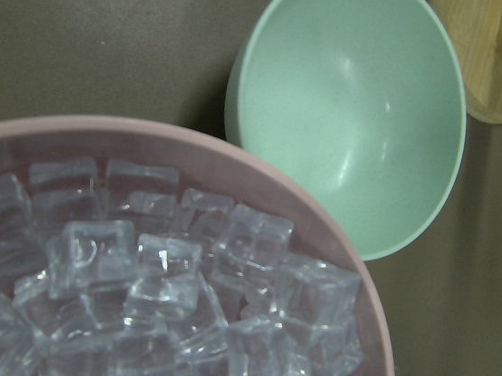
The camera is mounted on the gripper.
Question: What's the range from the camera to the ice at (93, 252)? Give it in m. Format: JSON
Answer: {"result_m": 0.138}

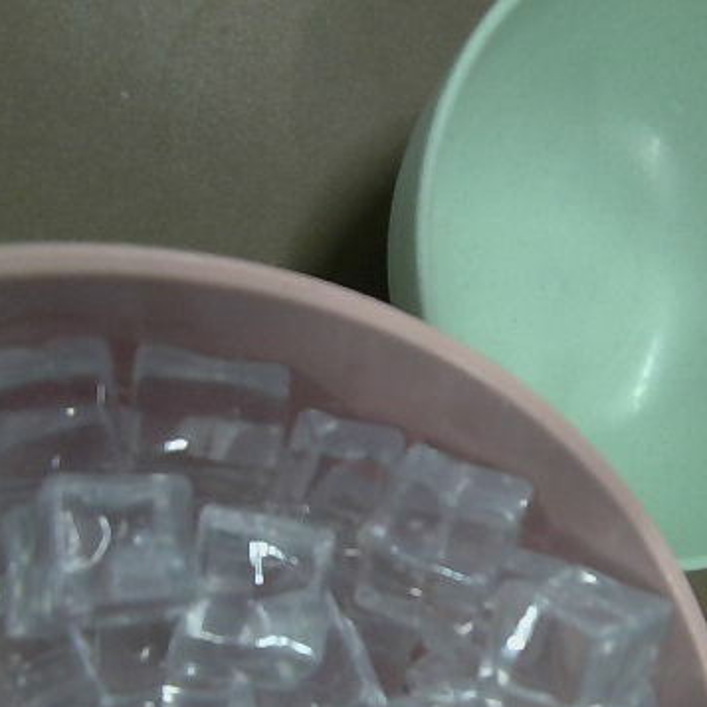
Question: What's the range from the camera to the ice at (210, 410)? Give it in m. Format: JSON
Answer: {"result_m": 0.147}

